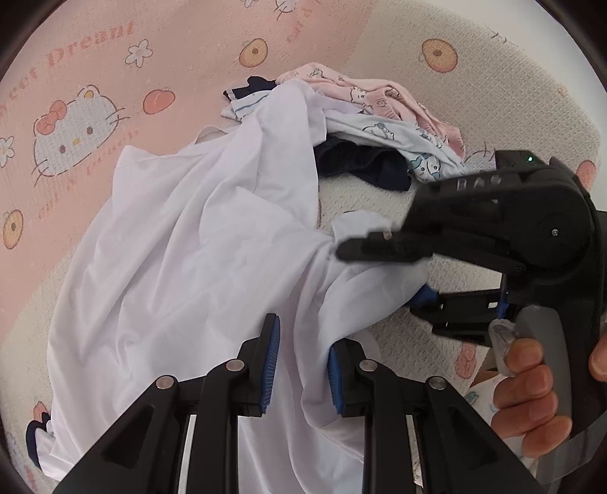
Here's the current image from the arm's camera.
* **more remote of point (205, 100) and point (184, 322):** point (205, 100)
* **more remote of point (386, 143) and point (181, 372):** point (386, 143)
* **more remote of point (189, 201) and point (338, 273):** point (189, 201)
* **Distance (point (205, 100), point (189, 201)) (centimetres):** 27.1
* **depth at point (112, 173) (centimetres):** 23.3
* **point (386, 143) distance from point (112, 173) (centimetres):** 35.8
